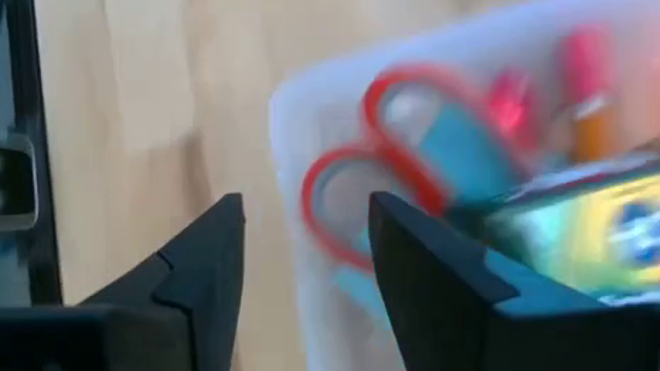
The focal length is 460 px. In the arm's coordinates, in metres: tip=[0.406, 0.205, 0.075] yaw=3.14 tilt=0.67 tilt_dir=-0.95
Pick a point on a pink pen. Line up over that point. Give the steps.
Pink pen: pixel (579, 61)
Where the gripper would land: (380, 211)
Offset right in the image: about 0.071 m
Offset up in the image: about 0.051 m
Image right, in the arm's axes = (cos(yaw), sin(yaw)) = (cos(3.14), sin(3.14)) = (-1.000, 0.002)
Image up, in the arm's axes = (-sin(yaw), cos(yaw)) = (-0.002, -1.000)
Move = offset right * image right + offset up * image up = 0.071 * (-1.000, 0.002) + 0.051 * (-0.002, -1.000) = (-0.071, -0.051) m
Goal = tip + move = (0.406, 0.205) + (-0.071, -0.051) = (0.335, 0.154) m
Length of the move = sqrt((-0.071)^2 + (-0.051)^2) = 0.087 m
Already lined up (within 0.02 m)? 0.087 >= 0.02, so no
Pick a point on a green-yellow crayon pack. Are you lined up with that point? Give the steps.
Green-yellow crayon pack: pixel (601, 230)
Where the gripper would land: (380, 211)
Offset right in the image: about 0.069 m
Offset up in the image: about -0.006 m
Image right, in the arm's axes = (cos(yaw), sin(yaw)) = (cos(3.14), sin(3.14)) = (-1.000, 0.002)
Image up, in the arm's axes = (-sin(yaw), cos(yaw)) = (-0.002, -1.000)
Move = offset right * image right + offset up * image up = 0.069 * (-1.000, 0.002) + (-0.006) * (-0.002, -1.000) = (-0.069, 0.006) m
Goal = tip + move = (0.406, 0.205) + (-0.069, 0.006) = (0.337, 0.211) m
Length of the move = sqrt((-0.069)^2 + 0.006^2) = 0.069 m
Lined up (within 0.02 m)? 0.069 >= 0.02, so no
